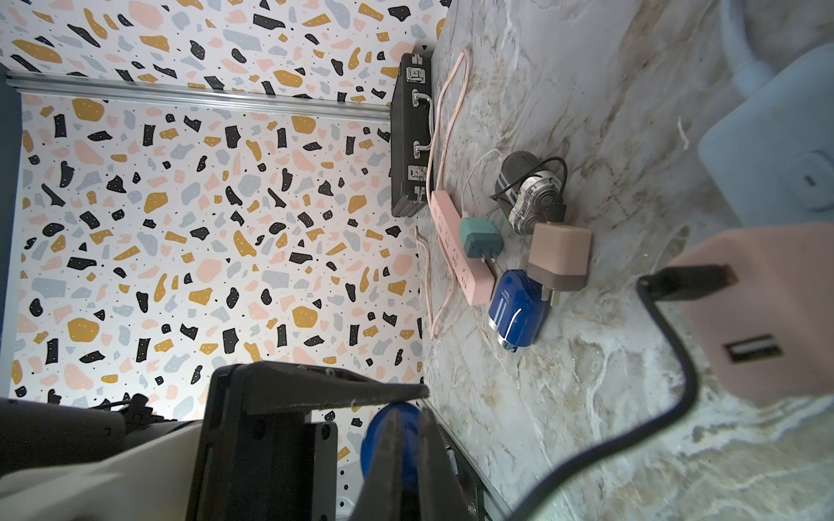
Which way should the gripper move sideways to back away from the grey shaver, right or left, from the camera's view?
left
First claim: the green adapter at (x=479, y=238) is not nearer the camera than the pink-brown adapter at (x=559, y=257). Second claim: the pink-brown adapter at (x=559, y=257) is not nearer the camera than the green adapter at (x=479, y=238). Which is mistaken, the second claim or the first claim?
the second claim
